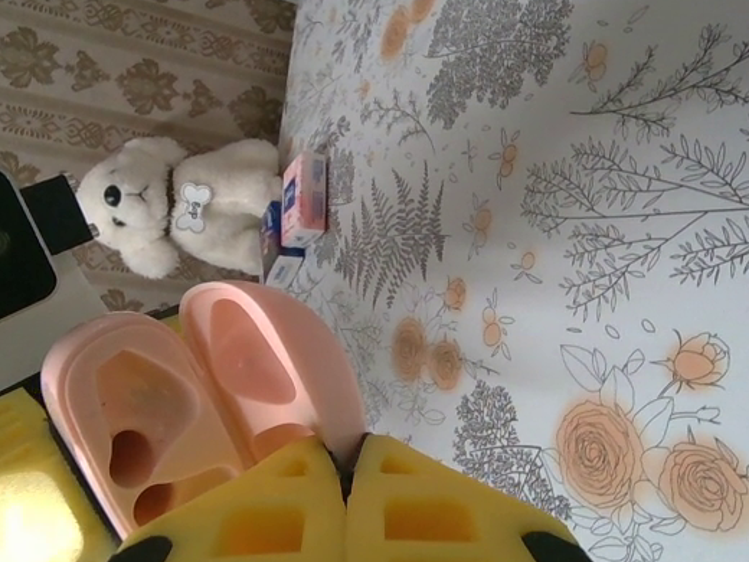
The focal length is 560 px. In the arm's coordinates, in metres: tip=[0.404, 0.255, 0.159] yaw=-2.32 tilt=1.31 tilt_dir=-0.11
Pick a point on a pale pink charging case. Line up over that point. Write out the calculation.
Pale pink charging case: at (163, 414)
Spot straight below the gripper: (345, 469)
Offset right in the picture ≈ -0.009 m
Offset up in the picture ≈ 0.008 m
Picture right, in the arm's axes = (cos(yaw), sin(yaw)) = (cos(-2.32), sin(-2.32)) = (-0.681, -0.732)
Picture up, in the arm's axes = (-sin(yaw), cos(yaw)) = (0.732, -0.681)
Move = offset right × picture right + offset up × picture up = -0.009 × (-0.681, -0.732) + 0.008 × (0.732, -0.681) = (0.012, 0.001) m
New position = tip + move = (0.404, 0.255) + (0.012, 0.001) = (0.416, 0.256) m
Length of the move = √(0.012² + 0.001²) = 0.012 m
Lined up before the move (within 0.02 m)? 0.012 < 0.02, so yes
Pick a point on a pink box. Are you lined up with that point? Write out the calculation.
Pink box: at (307, 175)
Spot straight below the gripper: (345, 469)
Offset right in the picture ≈ -0.305 m
Offset up in the picture ≈ 0.274 m
Picture right, in the arm's axes = (cos(yaw), sin(yaw)) = (cos(-2.32), sin(-2.32)) = (-0.681, -0.732)
Picture up, in the arm's axes = (-sin(yaw), cos(yaw)) = (0.732, -0.681)
Move = offset right × picture right + offset up × picture up = -0.305 × (-0.681, -0.732) + 0.274 × (0.732, -0.681) = (0.408, 0.037) m
New position = tip + move = (0.404, 0.255) + (0.408, 0.037) = (0.812, 0.292) m
Length of the move = √(0.408² + 0.037²) = 0.410 m
Lined up (within 0.02 m)? 0.410 ≥ 0.02, so no
